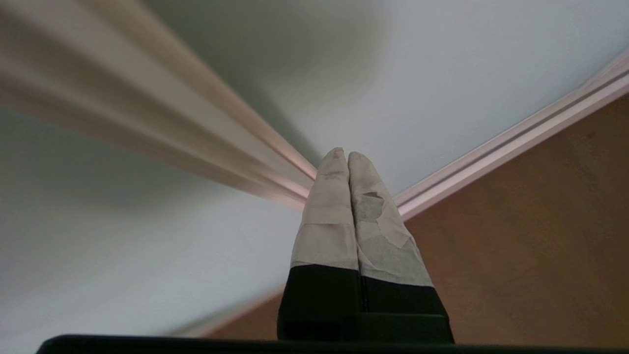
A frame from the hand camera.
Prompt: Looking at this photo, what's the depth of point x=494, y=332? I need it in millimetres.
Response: 715 mm or so.

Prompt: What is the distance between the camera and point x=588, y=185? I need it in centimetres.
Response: About 72.7 cm.

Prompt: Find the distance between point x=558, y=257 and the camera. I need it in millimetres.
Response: Maybe 725 mm.

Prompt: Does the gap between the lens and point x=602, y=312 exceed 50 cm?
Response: Yes

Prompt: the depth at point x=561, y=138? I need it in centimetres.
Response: It's about 75.6 cm away.

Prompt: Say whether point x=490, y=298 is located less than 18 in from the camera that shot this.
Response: No

